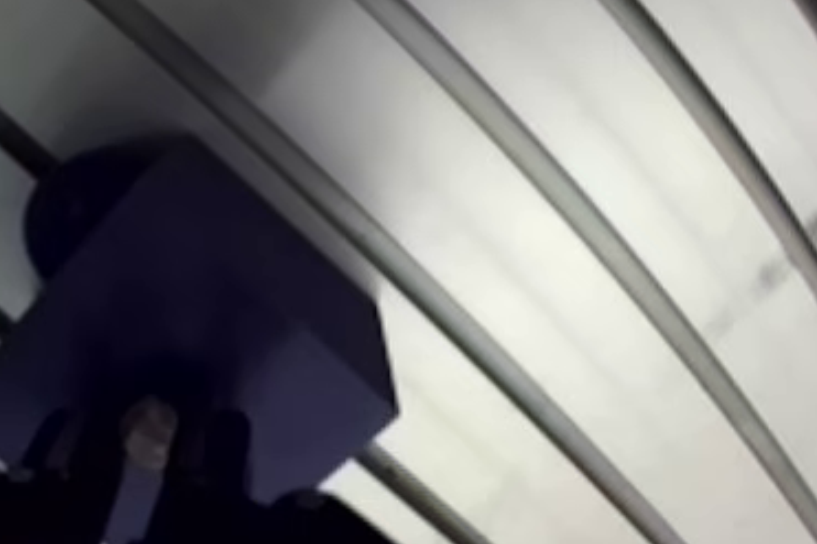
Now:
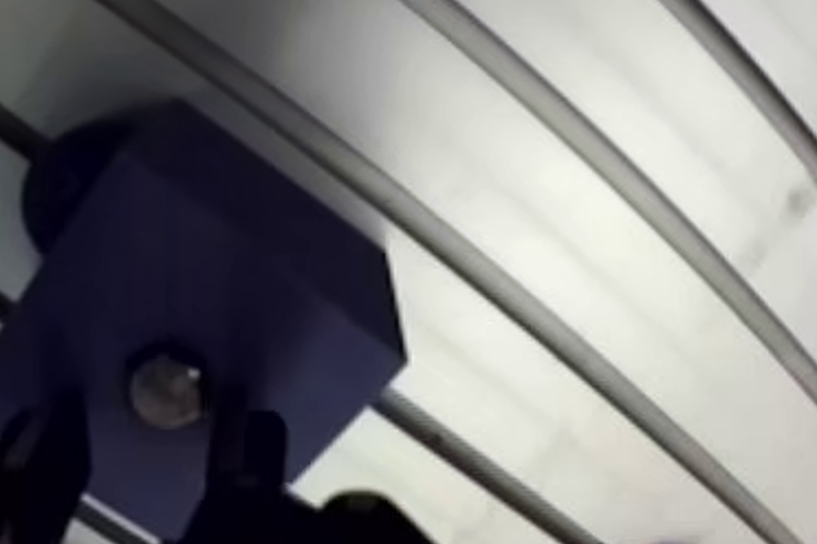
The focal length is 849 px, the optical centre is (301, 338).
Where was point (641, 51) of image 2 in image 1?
[629, 114]
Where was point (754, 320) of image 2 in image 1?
[713, 385]
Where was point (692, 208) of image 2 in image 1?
[663, 271]
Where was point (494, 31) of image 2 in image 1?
[486, 81]
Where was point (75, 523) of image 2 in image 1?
hidden
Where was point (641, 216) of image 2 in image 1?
[612, 275]
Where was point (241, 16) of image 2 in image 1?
[239, 41]
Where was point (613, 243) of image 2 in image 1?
[581, 298]
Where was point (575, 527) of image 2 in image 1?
out of view
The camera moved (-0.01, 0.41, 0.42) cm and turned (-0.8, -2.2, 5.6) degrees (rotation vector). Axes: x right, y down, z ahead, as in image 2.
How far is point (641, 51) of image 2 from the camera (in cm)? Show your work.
In image 1: (629, 114)
Lens distortion: too large to triangulate
Depth ≈ 21.4 cm
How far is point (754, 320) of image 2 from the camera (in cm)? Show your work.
In image 1: (713, 385)
Lens distortion: too large to triangulate
Depth ≈ 25.4 cm
